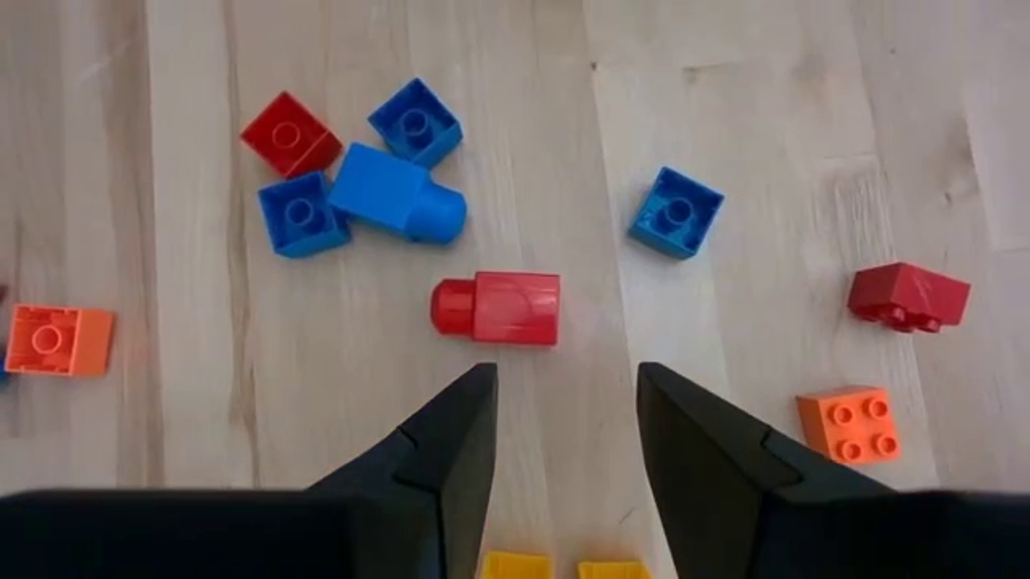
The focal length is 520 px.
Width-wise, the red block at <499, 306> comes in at 3.0cm.
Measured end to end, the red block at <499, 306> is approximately 5.6cm.
